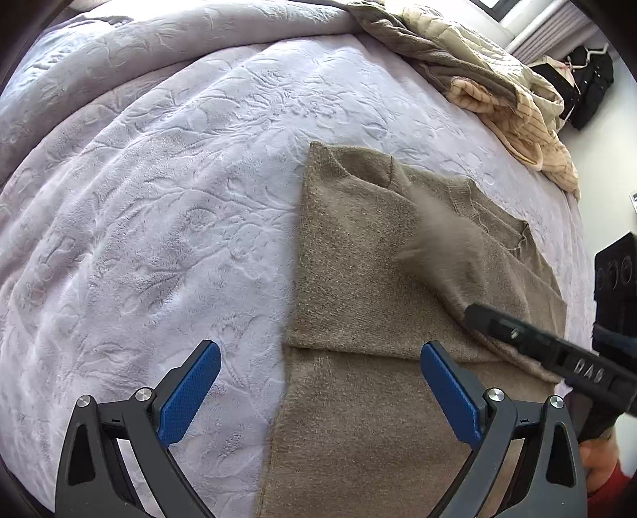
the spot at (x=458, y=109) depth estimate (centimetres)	31.0
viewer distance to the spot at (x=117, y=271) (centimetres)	13.1
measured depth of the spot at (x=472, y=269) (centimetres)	18.0
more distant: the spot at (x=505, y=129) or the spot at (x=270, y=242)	spot at (x=505, y=129)
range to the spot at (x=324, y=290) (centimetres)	16.5
